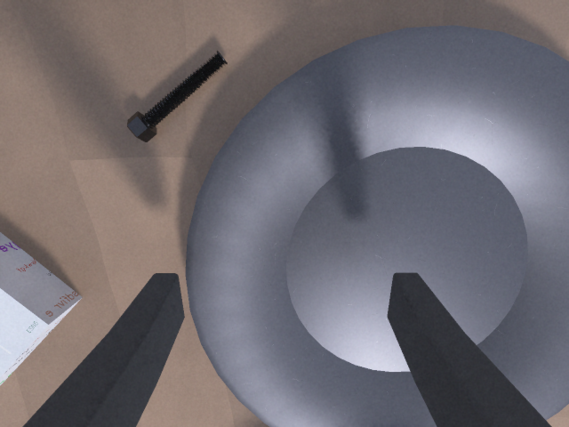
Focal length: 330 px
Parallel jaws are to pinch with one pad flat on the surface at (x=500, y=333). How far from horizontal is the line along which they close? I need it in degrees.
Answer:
66°.
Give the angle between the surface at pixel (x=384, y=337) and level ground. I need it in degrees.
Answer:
0°.
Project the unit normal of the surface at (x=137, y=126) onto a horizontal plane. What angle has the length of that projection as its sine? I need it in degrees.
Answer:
0°.
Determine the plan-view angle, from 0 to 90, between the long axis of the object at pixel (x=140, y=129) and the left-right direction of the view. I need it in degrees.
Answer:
38°.
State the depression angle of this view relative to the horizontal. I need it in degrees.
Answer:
76°.
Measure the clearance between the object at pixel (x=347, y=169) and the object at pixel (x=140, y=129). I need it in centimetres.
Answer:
2.2 centimetres.
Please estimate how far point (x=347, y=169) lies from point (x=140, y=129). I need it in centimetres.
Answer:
8.0 centimetres.
